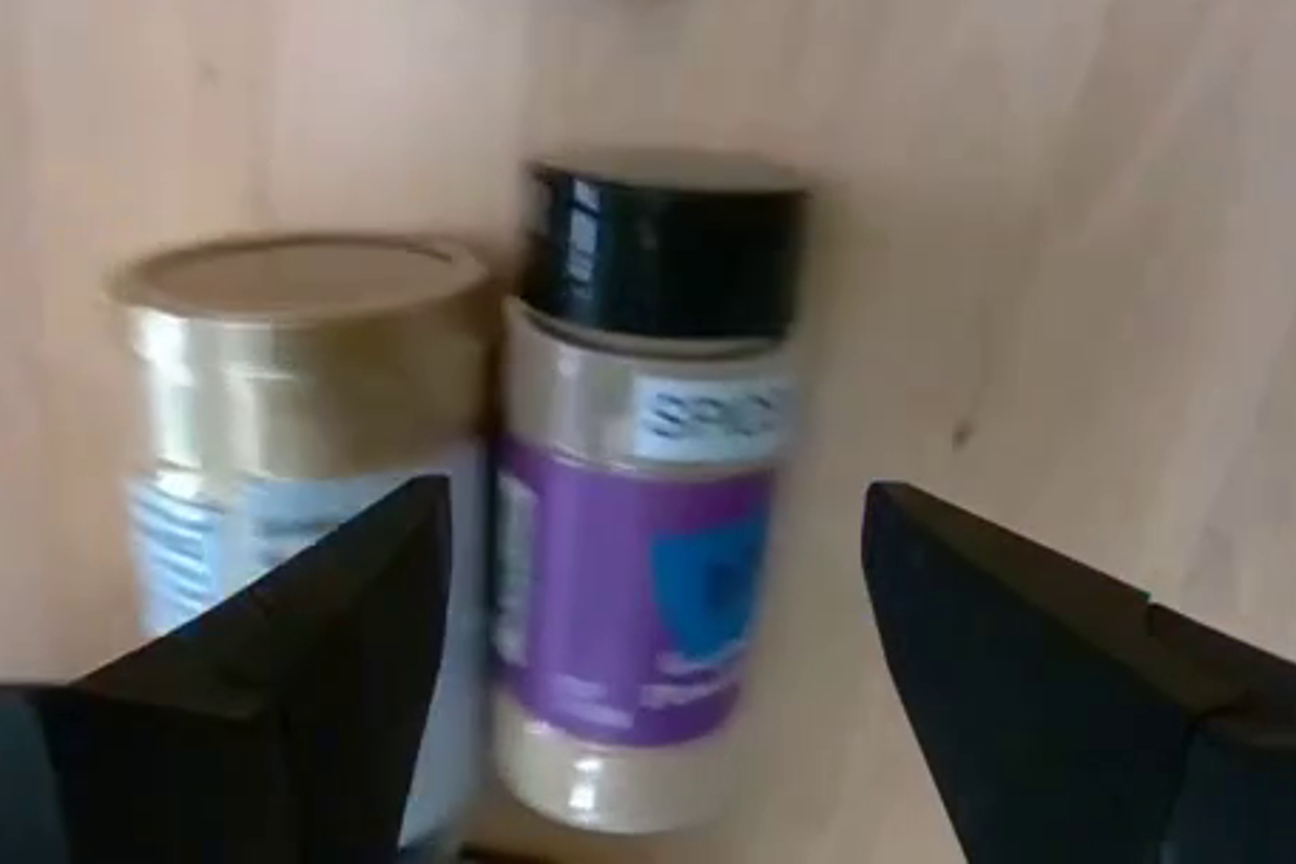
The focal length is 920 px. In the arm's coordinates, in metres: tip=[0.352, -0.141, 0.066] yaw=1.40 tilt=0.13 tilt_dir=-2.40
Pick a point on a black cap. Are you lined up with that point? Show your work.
Black cap: at (663, 257)
Where the gripper would land: (640, 445)
Gap right in the image ≈ 0.002 m
Gap up in the image ≈ 0.028 m
Image right, in the arm's axes = (cos(yaw), sin(yaw)) = (cos(1.40), sin(1.40)) = (0.170, 0.985)
Image up, in the arm's axes = (-sin(yaw), cos(yaw)) = (-0.985, 0.170)
Move = gap right · image right + gap up · image up = 0.002 · (0.170, 0.985) + 0.028 · (-0.985, 0.170) = (-0.027, 0.007) m
Goal = tip + move = (0.352, -0.141) + (-0.027, 0.007) = (0.325, -0.134) m
Distance to move = √((-0.027)² + 0.007²) = 0.028 m
Lined up (within 0.02 m)? 0.028 ≥ 0.02, so no
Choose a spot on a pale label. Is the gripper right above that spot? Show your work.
Pale label: at (302, 481)
Where the gripper would land: (640, 445)
Gap right in the image ≈ -0.048 m
Gap up in the image ≈ -0.003 m
Image right, in the arm's axes = (cos(yaw), sin(yaw)) = (cos(1.40), sin(1.40)) = (0.170, 0.985)
Image up, in the arm's axes = (-sin(yaw), cos(yaw)) = (-0.985, 0.170)
Move = gap right · image right + gap up · image up = -0.048 · (0.170, 0.985) + (-0.003) · (-0.985, 0.170) = (-0.005, -0.048) m
Goal = tip + move = (0.352, -0.141) + (-0.005, -0.048) = (0.347, -0.189) m
Distance to move = √((-0.005)² + (-0.048)²) = 0.048 m
Lined up (within 0.02 m)? 0.048 ≥ 0.02, so no
